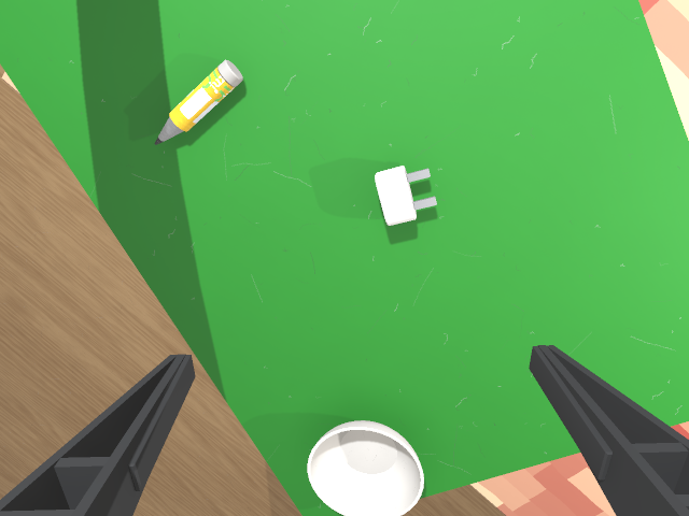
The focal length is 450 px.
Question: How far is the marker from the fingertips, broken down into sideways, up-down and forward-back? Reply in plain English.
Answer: In the end effector's own frame, reaching the marker takes a move of 110 millimetres to the left, 29 millimetres up and 290 millimetres forward.

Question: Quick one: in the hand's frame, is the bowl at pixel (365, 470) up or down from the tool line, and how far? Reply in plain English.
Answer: According to the wrist camera, the bowl sits relative to the claw's center line at 316 millimetres down.

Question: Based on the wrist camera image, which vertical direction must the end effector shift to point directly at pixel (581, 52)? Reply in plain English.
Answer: In my own camera frame, to point at pixel (581, 52) I have to go up.

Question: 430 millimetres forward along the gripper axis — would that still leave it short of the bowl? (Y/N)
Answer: N

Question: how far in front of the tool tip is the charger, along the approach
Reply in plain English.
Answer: The approach-axis offset between the TCP and the charger is 251 millimetres.

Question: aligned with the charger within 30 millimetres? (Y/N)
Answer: N

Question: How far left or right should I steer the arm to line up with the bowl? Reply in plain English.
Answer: The arm's lateral step to align the jaws with the bowl is 20 millimetres to the right.

